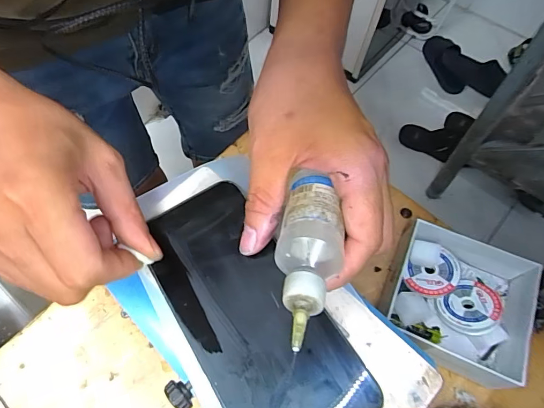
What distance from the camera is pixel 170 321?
0.223 meters

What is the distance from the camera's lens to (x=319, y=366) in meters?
0.216

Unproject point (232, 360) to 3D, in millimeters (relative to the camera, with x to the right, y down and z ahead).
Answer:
(-23, 85, 214)

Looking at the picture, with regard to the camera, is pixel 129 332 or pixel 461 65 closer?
pixel 129 332

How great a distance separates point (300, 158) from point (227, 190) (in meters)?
0.059

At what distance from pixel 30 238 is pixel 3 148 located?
1.85 inches

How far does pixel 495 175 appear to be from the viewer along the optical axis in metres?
1.081

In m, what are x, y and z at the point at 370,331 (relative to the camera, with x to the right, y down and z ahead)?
(0.053, 0.071, 0.230)

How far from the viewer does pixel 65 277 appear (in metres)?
0.179

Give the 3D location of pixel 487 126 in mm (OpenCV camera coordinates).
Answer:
(474, -175, 948)

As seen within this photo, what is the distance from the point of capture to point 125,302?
284 mm

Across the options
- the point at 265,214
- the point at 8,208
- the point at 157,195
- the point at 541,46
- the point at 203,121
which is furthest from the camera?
the point at 541,46

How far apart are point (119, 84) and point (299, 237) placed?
40.5cm

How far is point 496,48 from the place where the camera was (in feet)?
4.994

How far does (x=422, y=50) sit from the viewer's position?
151.1 centimetres

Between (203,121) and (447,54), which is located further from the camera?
(447,54)

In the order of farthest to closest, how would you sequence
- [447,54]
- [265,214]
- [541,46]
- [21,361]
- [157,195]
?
[447,54]
[541,46]
[21,361]
[157,195]
[265,214]

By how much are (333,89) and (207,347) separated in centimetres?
15.9

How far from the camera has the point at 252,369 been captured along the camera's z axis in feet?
0.696

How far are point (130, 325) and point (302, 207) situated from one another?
0.224 meters

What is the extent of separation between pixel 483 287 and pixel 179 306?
0.889 feet

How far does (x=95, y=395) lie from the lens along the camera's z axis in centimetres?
32.1
